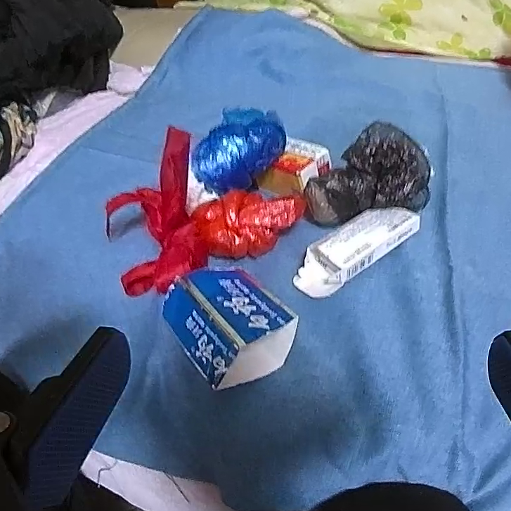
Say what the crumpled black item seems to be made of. It seems to be made of thin, slightly see-through plastic.
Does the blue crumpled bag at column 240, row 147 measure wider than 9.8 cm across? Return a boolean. false
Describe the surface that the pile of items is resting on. The items are resting on a blue cloth spread out flat.
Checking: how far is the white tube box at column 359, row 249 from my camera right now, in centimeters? 34.7
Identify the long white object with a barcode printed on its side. It is a slim white cardboard box with an open, torn-looking end.
